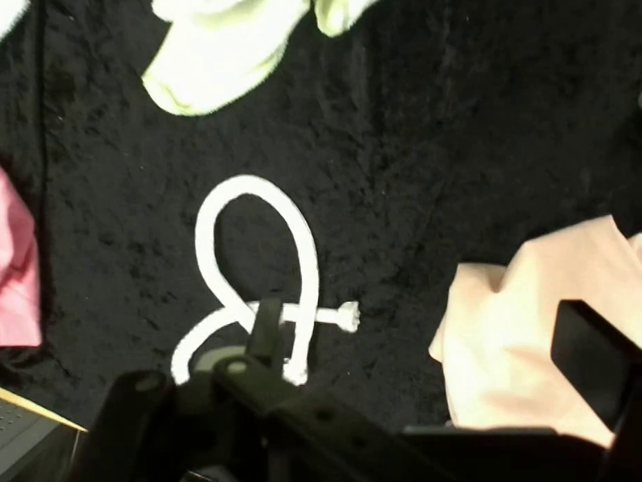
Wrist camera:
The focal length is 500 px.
Farther one, the peach cloth located at x=510, y=339 or point x=570, y=366?
the peach cloth located at x=510, y=339
How far is it from the peach cloth located at x=510, y=339 over to point x=570, y=366?
about 0.185 metres
How far apart, point to point, are point x=431, y=47 and point x=512, y=367?
about 0.218 metres
delta depth point x=312, y=179 vs point x=613, y=317?
about 0.066 metres
